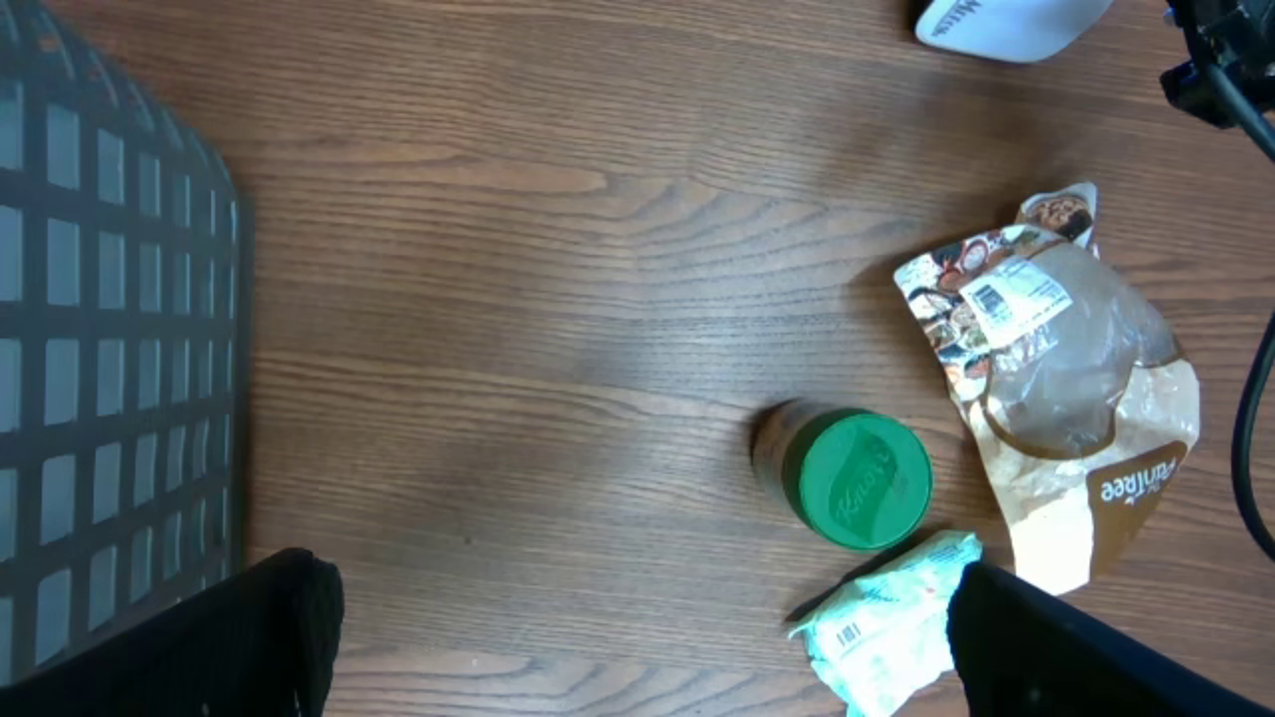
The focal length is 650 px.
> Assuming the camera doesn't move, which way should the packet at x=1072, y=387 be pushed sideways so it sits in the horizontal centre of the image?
left
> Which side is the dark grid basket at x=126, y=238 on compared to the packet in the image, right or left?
left
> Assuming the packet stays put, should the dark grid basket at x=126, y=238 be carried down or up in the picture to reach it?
down
